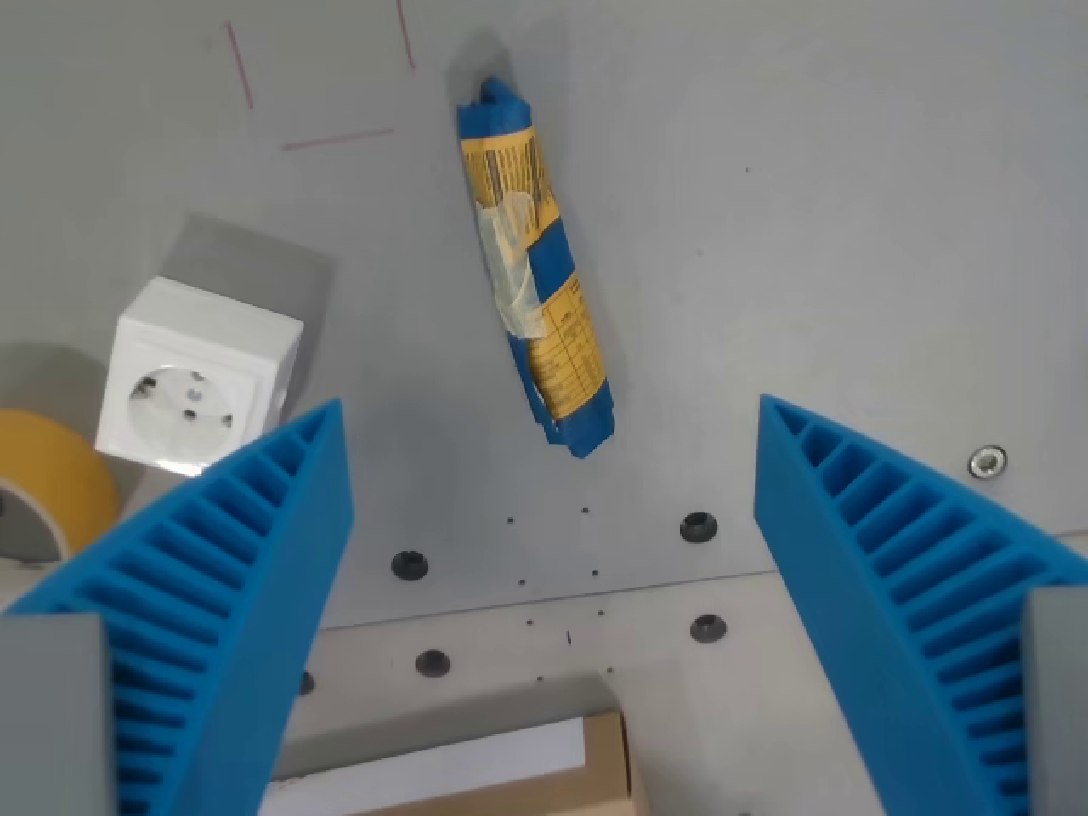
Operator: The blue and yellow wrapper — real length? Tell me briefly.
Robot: Around 15.4 centimetres, longest side.
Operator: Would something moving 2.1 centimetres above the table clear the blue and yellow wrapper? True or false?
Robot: false
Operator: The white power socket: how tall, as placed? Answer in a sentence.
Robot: I'd say 4.8 centimetres.
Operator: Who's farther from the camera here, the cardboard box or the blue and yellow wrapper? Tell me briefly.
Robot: The cardboard box, by depth.
